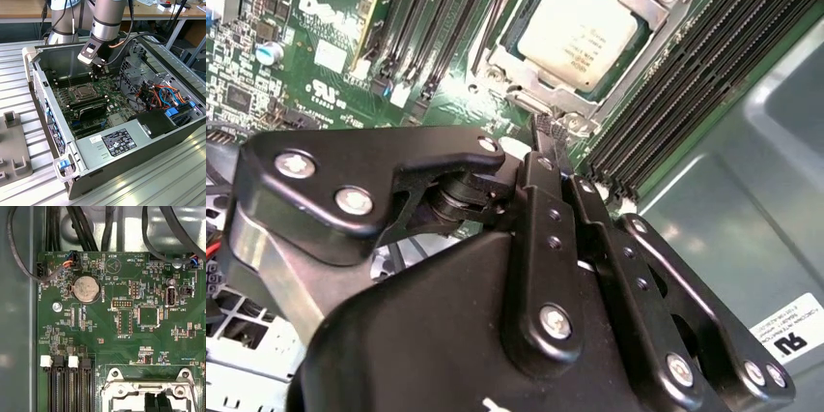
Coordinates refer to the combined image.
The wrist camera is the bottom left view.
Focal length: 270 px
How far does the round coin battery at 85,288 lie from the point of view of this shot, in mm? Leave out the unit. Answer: 211
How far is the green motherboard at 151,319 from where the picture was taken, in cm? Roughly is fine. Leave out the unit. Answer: 21
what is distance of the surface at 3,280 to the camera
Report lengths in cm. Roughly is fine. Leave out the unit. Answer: 18
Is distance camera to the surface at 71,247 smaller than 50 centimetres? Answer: Yep
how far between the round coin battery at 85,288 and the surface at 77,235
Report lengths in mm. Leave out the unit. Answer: 50
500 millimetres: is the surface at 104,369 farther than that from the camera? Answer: Nope
